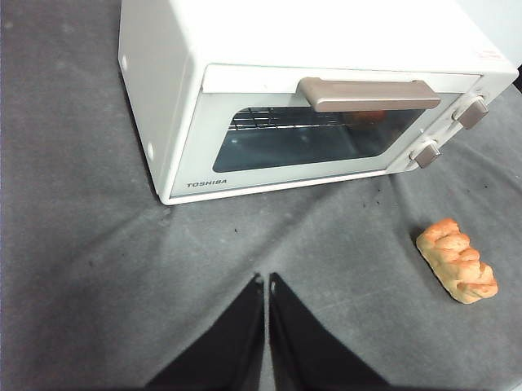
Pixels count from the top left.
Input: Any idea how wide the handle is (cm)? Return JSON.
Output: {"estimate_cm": 2.5}
